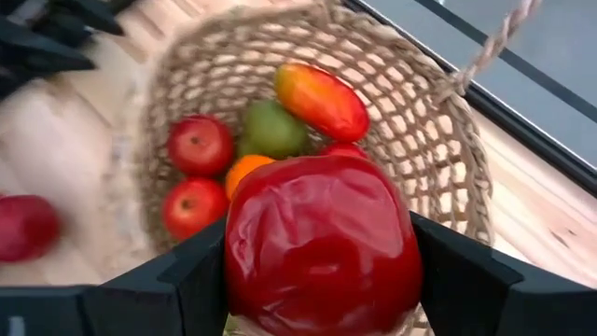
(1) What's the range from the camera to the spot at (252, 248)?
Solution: roughly 76 mm
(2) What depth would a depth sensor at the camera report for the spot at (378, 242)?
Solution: roughly 77 mm
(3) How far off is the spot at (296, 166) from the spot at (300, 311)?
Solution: roughly 37 mm
